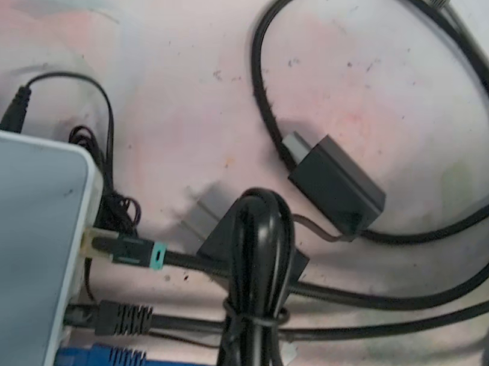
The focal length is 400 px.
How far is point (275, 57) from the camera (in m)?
0.277
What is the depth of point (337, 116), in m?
0.279
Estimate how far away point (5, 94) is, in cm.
21.0
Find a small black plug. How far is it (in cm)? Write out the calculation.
Position in the image: (11, 123)
Edges: (9, 131), (20, 87)
Size in the image = sqrt((20 - 9)**2 + (131 - 87)**2) = 45 px
True size ~ 2.0 cm
Depth = focal length * true size / size in the image = 400 * 2.0 / 45 = 17.8 cm
